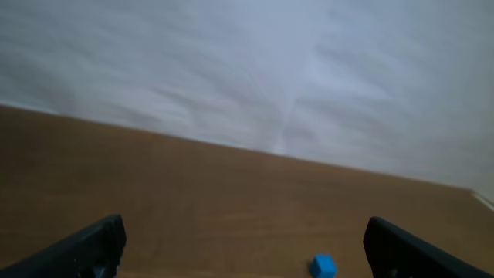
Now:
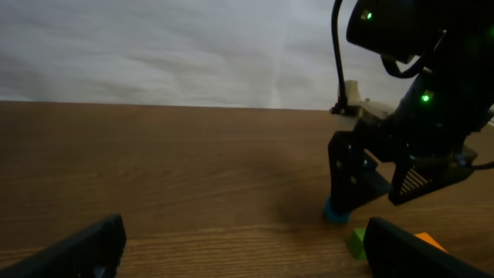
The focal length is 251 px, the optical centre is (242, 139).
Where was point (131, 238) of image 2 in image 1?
[130, 270]
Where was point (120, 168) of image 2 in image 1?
[127, 197]
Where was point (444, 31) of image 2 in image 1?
moved
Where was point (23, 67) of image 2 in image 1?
[56, 84]
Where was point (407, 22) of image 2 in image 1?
moved
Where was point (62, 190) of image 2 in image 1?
[72, 211]
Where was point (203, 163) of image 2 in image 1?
[204, 202]
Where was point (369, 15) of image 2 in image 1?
moved
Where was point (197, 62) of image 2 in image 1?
[213, 103]
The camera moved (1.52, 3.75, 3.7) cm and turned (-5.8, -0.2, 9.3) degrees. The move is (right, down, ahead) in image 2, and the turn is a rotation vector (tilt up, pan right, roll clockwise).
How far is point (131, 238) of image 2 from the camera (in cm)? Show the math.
Same point in image 1: (130, 270)
Lens distortion: small
Without the rotation = (130, 270) rotated by (5.8, 0.2, -9.3) degrees = (156, 254)
Shift in x = 156 - 131 = 25 px
Pixels from centre = 156 - 242 = -86 px
Depth = (focal length × move right - pixels from centre × move ahead) / shift = (251 × 1.52 - (-86) × 3.7) / 25 = (381.52 - (-318.2)) / 25 = 699.72 / 25 = 28.0 cm
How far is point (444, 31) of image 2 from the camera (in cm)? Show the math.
Same point in image 1: it moved, so can't triangulate
Depth ≈ 19.9 cm
